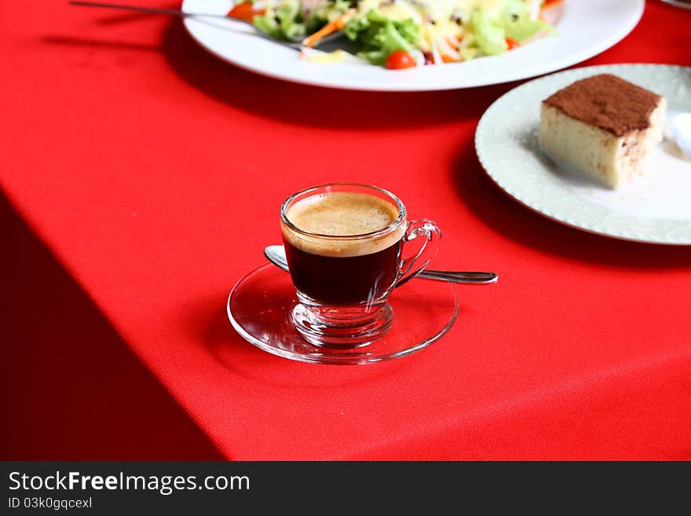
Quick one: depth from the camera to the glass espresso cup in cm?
About 59.0 cm.

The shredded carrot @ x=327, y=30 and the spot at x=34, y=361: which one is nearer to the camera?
The spot at x=34, y=361 is closer.

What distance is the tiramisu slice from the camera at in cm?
Its depth is about 72.2 cm.

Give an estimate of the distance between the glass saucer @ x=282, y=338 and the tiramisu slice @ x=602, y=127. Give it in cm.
About 23.9 cm apart.

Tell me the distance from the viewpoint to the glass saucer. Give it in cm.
About 60.4 cm from the camera.

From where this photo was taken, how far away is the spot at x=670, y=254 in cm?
Around 67.7 cm.

